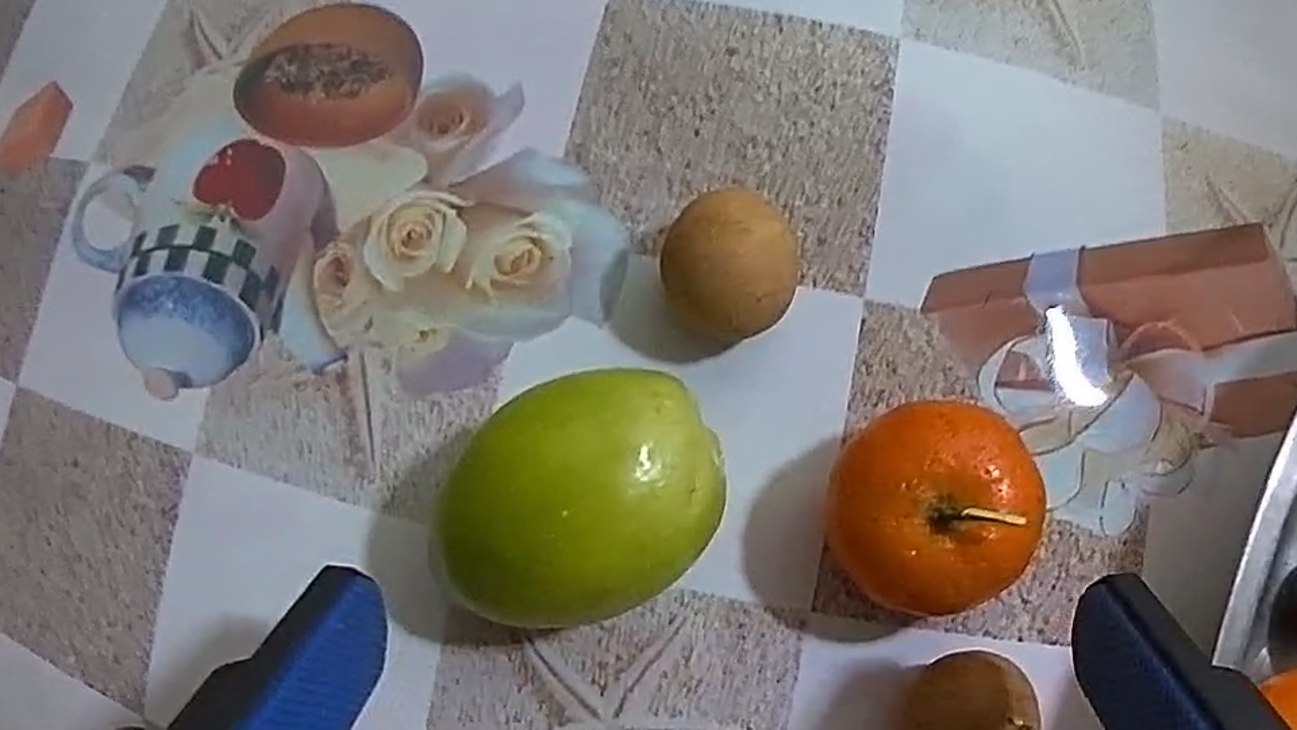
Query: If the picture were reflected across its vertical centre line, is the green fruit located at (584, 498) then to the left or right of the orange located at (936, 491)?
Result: right
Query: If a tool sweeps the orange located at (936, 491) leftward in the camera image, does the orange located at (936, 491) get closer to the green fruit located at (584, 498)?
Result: yes
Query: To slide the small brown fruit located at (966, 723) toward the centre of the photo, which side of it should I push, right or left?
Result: right
